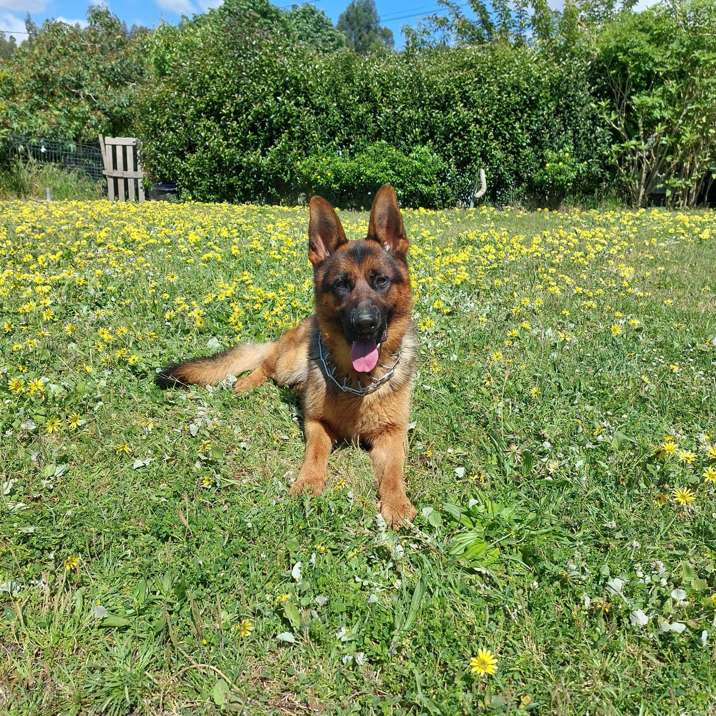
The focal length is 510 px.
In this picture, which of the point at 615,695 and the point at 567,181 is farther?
the point at 567,181

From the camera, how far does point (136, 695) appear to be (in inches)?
76.5

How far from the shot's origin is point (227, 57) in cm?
1354

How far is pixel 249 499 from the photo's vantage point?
2924mm

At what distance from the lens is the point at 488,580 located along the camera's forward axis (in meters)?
2.43

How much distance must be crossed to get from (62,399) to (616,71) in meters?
14.8

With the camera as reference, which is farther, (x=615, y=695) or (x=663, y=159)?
(x=663, y=159)

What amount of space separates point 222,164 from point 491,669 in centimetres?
1397

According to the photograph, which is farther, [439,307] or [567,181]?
[567,181]

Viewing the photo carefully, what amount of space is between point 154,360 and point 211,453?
5.28 ft

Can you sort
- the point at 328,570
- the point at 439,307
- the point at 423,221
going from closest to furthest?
the point at 328,570 < the point at 439,307 < the point at 423,221

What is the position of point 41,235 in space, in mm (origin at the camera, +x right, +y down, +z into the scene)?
(-4671, -1808, 7566)

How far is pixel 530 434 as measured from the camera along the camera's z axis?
344 cm

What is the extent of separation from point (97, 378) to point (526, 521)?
3.27 metres

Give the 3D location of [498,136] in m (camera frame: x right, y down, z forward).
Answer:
(3.63, -5.72, 13.23)

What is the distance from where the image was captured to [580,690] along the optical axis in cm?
193

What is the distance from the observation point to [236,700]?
192cm

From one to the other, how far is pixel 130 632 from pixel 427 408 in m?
2.43

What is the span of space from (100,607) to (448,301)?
4.44 meters

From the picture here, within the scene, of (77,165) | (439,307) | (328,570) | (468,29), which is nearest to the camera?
(328,570)

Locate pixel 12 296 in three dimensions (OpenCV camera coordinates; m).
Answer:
(-3.66, -0.65, 5.43)

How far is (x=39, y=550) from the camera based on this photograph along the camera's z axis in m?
2.53

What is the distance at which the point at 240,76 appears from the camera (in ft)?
43.4
